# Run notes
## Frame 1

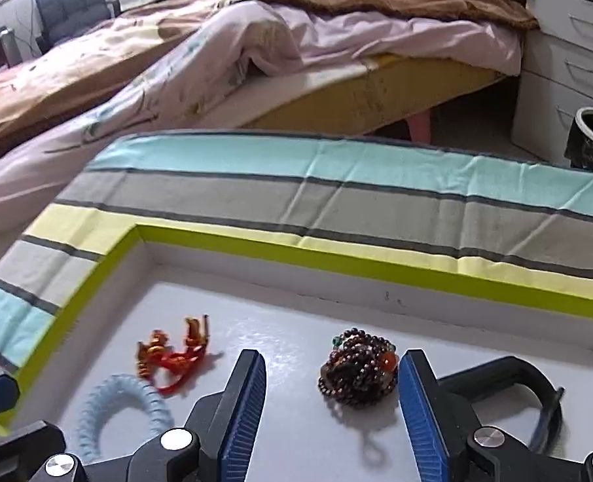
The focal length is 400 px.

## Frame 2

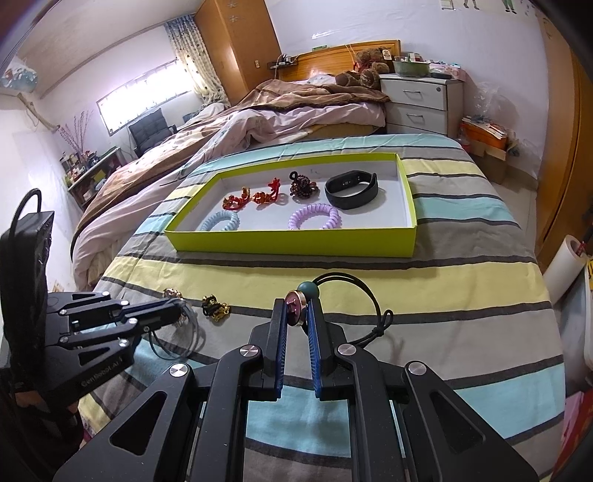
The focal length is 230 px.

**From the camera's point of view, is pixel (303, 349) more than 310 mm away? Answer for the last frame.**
No

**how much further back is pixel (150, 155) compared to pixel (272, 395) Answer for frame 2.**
Around 1301 mm

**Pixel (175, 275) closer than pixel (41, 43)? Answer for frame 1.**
Yes

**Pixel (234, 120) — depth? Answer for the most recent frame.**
Around 756 mm

